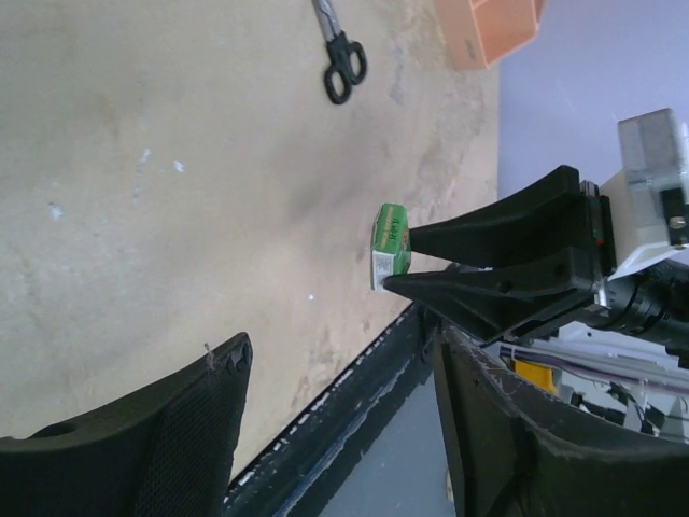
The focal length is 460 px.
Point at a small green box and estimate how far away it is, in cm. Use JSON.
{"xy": [392, 253], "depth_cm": 27.5}
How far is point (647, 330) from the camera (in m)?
0.286
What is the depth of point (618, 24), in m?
0.677
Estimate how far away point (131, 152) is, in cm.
24.2
